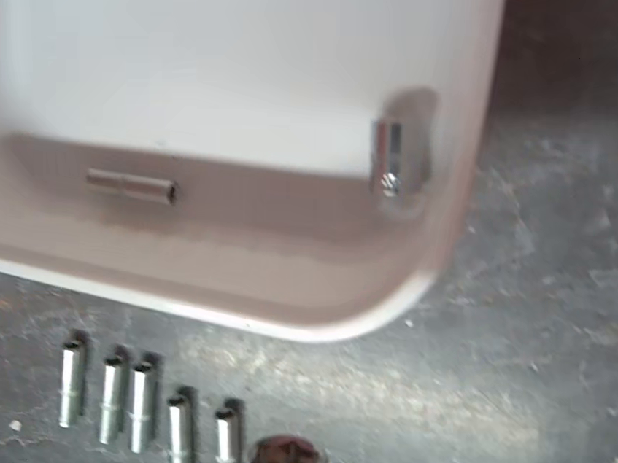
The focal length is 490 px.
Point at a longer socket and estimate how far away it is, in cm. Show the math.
Position in the image: (146, 374)
Edge pixels: (141, 452), (144, 361)
Span in pixels = sqrt((144 - 141)**2 + (452 - 361)**2) = 91 px
Real span ~ 4.8 cm
Distance = focal length * real span / span in pixels = 490 * 4.8 / 91 = 25.8 cm
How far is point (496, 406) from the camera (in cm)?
20.8
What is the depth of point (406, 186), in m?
0.197
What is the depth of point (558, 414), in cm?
20.0
